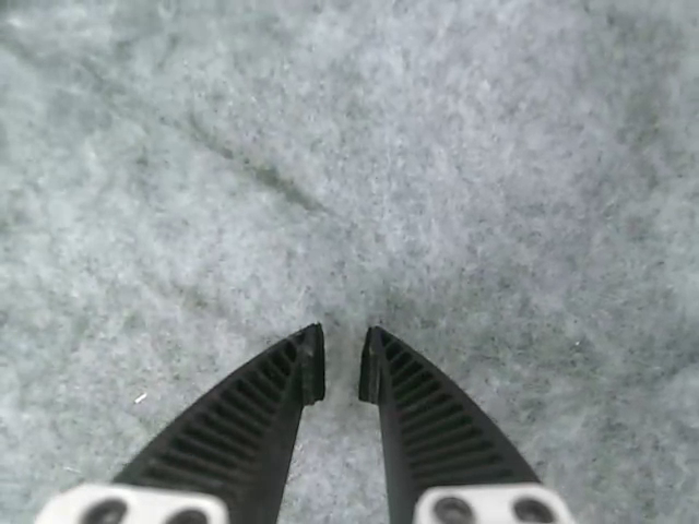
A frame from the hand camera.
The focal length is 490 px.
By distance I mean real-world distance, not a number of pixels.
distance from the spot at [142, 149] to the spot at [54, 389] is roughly 68mm
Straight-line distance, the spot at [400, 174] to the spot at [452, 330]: 44mm.
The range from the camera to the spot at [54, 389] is 131mm.
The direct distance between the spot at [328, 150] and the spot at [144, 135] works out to 46mm.
